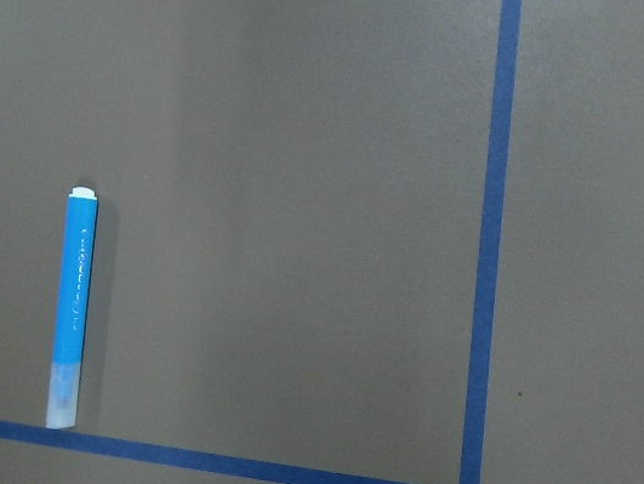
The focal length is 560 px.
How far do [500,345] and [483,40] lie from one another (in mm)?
161

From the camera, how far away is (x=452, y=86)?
0.299 metres

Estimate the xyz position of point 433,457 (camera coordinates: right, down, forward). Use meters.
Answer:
(0.057, 0.111, 0.289)

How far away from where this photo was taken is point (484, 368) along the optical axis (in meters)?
0.288

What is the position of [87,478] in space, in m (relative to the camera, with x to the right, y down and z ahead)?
(-0.131, 0.133, 0.313)

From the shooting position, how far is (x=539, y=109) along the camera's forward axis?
0.960 feet

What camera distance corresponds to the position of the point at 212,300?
1.018 ft

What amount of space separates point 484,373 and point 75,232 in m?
0.234

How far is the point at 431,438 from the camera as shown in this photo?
289 millimetres

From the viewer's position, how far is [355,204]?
30.3 centimetres

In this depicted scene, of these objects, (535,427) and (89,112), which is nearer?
(535,427)

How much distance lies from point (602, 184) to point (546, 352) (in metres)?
0.090

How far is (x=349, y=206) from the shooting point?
303 mm

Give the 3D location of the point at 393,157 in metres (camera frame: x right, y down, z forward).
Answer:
(0.039, -0.046, 0.302)

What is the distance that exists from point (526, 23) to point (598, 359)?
0.177m

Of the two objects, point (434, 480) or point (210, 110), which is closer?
point (434, 480)

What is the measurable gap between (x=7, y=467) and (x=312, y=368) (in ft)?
0.617

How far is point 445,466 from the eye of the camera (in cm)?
28.8

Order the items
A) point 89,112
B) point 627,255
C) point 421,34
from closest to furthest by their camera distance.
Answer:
1. point 627,255
2. point 421,34
3. point 89,112

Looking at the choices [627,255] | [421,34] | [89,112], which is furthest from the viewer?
[89,112]

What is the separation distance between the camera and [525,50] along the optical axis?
0.969 ft

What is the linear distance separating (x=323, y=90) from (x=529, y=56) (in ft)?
0.362

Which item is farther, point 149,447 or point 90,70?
point 90,70
